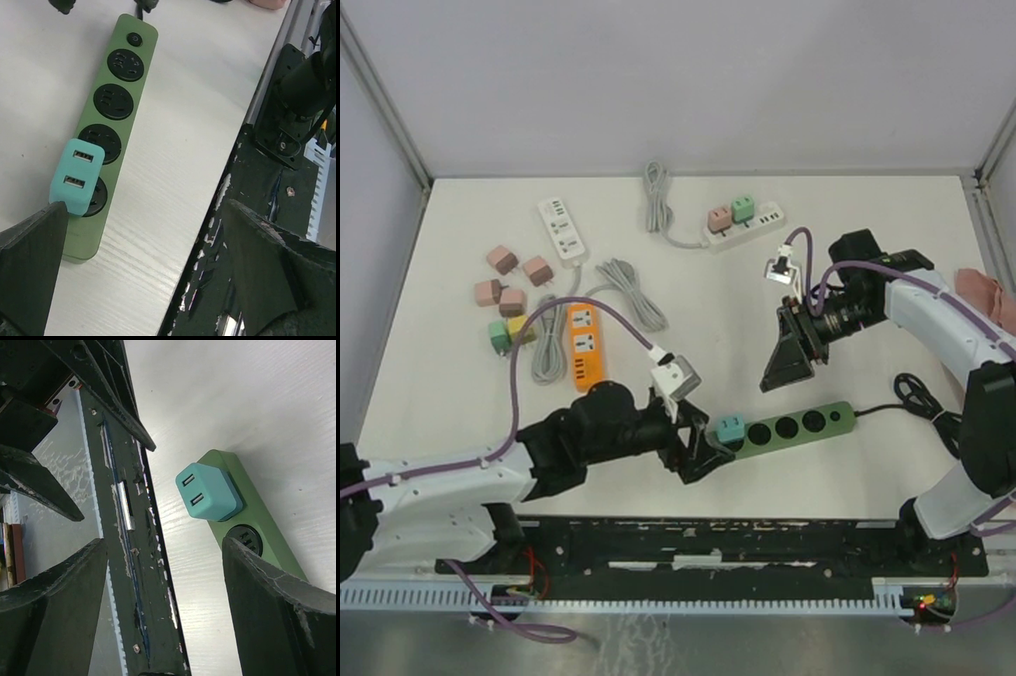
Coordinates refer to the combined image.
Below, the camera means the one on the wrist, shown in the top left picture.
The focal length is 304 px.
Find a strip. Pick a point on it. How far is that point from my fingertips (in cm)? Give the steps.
Where the fingertips would meet: pixel (144, 207), depth: about 14.9 cm
Strip: pixel (119, 105), depth: about 26.9 cm
Forward = object depth - fingertip depth = 26.9 - 14.9 = 12.0 cm
Right of the fingertips: about -2.4 cm
Down from the fingertips: about -7.5 cm
Total distance = sqrt(forward^2 + right^2 + down^2) = sqrt(12.0^2 + (-2.4)^2 + (-7.5)^2) = 14.4 cm
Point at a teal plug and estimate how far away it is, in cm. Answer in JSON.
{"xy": [75, 178], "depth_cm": 18.5}
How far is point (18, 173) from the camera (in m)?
0.248
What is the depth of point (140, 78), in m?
0.291
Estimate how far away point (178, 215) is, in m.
0.289
